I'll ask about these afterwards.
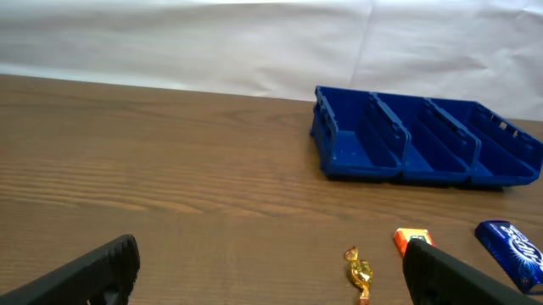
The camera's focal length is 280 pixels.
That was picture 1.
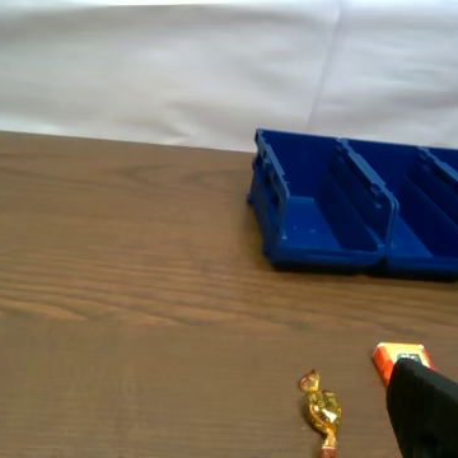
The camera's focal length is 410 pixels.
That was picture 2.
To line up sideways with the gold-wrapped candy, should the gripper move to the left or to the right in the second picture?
Right.
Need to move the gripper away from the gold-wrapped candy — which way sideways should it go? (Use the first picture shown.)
Left.
